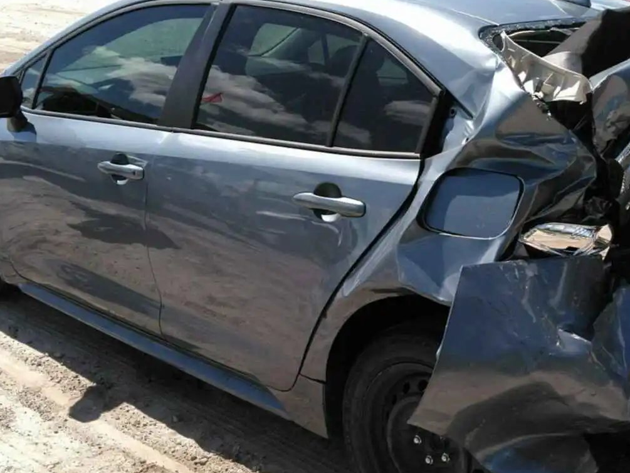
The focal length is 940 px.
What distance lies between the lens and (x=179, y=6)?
401 centimetres

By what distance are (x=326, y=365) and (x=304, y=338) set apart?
123 mm

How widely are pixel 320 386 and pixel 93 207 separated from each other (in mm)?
1427

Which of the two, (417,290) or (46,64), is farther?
(46,64)

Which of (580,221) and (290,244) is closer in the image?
(580,221)

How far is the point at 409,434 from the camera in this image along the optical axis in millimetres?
3056

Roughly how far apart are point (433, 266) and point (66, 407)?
86.2 inches

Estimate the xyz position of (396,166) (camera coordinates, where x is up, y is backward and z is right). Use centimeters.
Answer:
(22, -300, 26)

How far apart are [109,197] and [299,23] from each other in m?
1.12

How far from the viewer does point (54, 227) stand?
443 centimetres

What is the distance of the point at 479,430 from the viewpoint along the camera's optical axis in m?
2.64

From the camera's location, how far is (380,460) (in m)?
3.15

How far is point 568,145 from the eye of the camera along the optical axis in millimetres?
2746

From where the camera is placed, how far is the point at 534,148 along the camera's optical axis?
275cm

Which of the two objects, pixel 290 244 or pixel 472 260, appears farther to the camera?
pixel 290 244

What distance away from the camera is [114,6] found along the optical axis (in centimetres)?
443

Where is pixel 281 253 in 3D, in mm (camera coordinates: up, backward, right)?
(-60, -3265, -112)

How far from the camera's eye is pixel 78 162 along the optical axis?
4.18 meters

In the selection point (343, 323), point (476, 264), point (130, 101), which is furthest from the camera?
point (130, 101)

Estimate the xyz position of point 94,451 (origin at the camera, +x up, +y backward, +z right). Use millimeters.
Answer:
(-880, -3905, -891)

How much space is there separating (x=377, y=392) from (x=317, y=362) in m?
0.28

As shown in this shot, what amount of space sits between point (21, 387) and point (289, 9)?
2193mm

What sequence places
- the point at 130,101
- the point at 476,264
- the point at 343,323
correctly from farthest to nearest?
the point at 130,101 > the point at 343,323 > the point at 476,264
